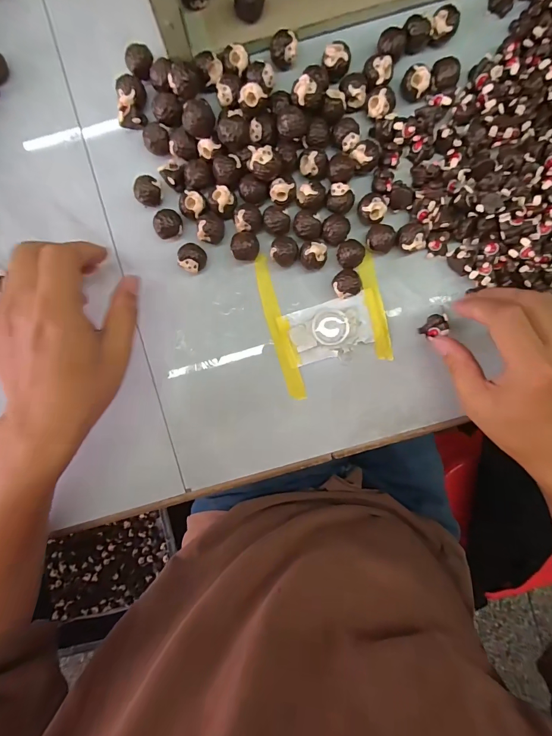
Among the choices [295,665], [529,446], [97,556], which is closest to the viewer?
[295,665]

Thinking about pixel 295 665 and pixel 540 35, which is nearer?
pixel 295 665

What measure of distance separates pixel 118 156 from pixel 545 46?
38.3cm

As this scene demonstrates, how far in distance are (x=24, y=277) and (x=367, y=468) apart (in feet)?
1.347

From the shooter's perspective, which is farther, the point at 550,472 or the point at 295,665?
the point at 550,472

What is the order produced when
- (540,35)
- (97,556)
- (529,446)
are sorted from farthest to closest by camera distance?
(97,556) → (540,35) → (529,446)

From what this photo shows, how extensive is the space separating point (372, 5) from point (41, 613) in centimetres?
130.7

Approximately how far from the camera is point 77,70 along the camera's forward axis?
1.059ft

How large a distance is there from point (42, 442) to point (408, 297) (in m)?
0.317

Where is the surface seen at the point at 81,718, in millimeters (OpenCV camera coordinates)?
(-133, 239, 242)

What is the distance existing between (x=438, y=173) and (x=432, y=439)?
33.3 cm

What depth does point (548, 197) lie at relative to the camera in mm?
313

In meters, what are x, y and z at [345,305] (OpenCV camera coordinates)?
(0.063, -0.057, 0.325)

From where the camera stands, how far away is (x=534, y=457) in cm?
26.2

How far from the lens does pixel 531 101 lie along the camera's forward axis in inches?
12.16

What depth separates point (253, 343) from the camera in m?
0.333

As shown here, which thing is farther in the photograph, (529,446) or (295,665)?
(529,446)

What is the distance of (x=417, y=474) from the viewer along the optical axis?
469mm

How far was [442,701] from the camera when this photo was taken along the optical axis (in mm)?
219

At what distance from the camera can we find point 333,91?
302mm

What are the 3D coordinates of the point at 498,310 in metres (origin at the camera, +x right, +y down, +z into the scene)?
(0.154, -0.040, 0.246)

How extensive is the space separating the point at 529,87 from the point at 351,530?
1.457 feet

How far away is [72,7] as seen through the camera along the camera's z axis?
0.319 metres
